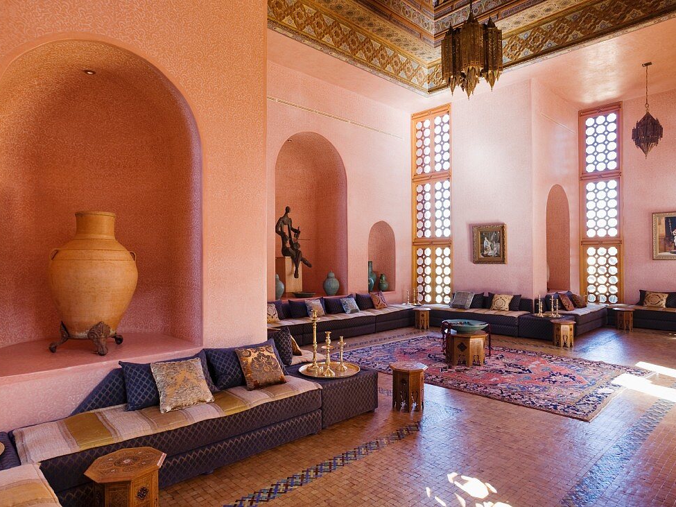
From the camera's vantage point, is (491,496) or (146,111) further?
(146,111)

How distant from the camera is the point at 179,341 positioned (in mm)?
5568

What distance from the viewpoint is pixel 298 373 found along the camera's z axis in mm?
5340

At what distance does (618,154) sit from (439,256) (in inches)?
222

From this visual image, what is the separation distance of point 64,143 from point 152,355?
10.1 feet

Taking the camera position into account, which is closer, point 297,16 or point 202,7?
point 202,7

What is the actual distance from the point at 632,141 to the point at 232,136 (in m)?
11.5

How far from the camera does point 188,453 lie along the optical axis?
3870mm

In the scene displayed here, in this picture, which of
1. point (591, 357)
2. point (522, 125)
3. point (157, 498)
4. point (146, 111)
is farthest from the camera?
point (522, 125)

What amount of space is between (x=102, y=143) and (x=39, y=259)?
5.60 feet

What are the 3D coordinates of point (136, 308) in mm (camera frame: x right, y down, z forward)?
(-2815, 774, 6264)

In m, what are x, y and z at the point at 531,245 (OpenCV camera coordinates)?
(4.73, -0.19, 10.98)

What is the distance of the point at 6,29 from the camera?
3.94 meters

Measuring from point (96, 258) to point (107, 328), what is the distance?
0.77 meters

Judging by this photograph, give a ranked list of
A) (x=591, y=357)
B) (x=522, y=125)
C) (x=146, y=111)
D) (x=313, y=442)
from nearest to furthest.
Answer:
(x=313, y=442) < (x=146, y=111) < (x=591, y=357) < (x=522, y=125)

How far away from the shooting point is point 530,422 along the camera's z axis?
5.15 meters

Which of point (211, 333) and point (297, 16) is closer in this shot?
point (211, 333)

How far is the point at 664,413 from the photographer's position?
5.38 m

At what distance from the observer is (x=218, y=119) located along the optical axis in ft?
17.6

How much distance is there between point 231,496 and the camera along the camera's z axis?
11.8 feet

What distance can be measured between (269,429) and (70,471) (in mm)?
1729

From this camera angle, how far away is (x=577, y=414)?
534cm

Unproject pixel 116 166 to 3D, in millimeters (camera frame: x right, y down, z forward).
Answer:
(-3033, -1194, 6139)
